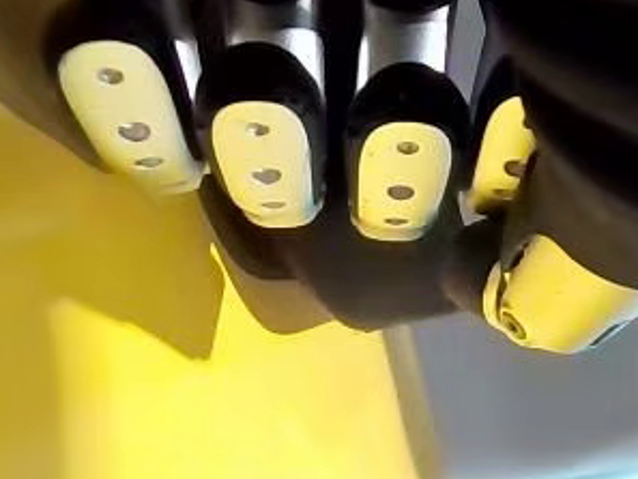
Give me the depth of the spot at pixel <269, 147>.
It's about 8.6 cm away.
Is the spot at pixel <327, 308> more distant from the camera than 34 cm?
no
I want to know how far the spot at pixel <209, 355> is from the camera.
Looks like 11.9 cm.
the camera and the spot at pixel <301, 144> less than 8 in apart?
yes
